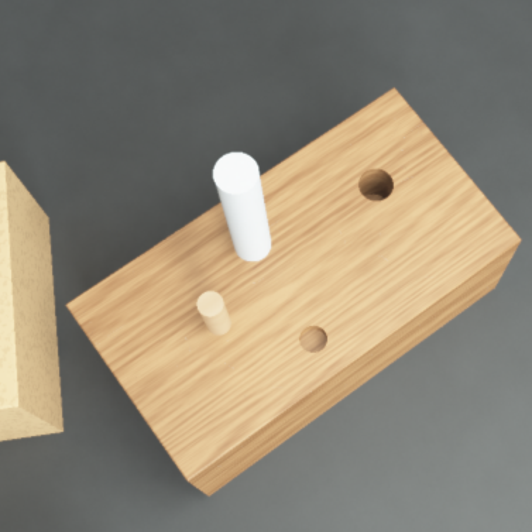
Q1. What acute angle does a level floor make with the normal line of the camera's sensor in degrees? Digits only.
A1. 71

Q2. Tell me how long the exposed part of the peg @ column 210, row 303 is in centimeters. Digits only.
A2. 2.5

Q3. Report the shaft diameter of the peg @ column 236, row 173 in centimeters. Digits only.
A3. 1.4

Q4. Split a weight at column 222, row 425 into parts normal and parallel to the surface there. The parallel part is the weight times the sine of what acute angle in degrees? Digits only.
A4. 0

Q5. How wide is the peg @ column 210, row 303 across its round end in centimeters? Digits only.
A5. 0.9

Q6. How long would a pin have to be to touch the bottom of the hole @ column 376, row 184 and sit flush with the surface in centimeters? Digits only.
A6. 2.5

